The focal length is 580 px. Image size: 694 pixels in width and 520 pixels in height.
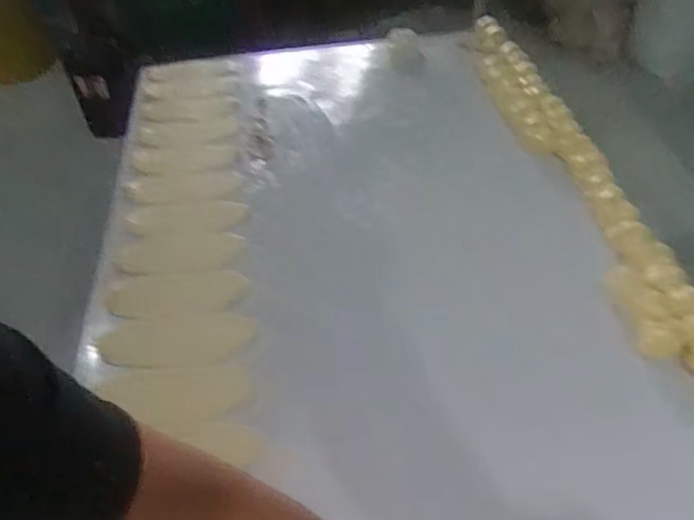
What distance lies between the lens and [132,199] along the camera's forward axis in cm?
96.1

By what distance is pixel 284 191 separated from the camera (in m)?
0.952

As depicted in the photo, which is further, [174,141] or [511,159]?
[174,141]

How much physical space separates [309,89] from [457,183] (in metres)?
0.415

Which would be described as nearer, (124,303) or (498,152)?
(124,303)

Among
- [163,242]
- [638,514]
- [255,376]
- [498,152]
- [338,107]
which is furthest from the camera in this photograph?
[338,107]

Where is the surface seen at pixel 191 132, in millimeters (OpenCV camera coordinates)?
(-285, -234, 1065)

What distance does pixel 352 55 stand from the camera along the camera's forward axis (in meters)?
1.266

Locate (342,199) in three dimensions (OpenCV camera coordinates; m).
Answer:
(-0.006, -0.095, 0.920)

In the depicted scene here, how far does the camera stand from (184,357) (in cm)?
72.3

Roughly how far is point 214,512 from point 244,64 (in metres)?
1.108

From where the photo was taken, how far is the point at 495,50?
3.992 feet

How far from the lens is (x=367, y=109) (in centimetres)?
108.8

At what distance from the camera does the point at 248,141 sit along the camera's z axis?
1055 mm

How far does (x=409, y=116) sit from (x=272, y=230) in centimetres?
35.4

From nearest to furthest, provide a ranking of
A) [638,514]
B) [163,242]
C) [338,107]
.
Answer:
[638,514] < [163,242] < [338,107]

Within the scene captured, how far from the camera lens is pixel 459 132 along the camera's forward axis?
1013mm

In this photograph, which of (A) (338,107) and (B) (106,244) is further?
(A) (338,107)

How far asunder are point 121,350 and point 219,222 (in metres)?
0.258

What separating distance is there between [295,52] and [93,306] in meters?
0.706

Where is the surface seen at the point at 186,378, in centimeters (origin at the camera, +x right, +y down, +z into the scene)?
(-19.5, 14.5, 70.7)

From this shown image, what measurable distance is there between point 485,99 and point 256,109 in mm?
432

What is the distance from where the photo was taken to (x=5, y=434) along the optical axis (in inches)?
12.45
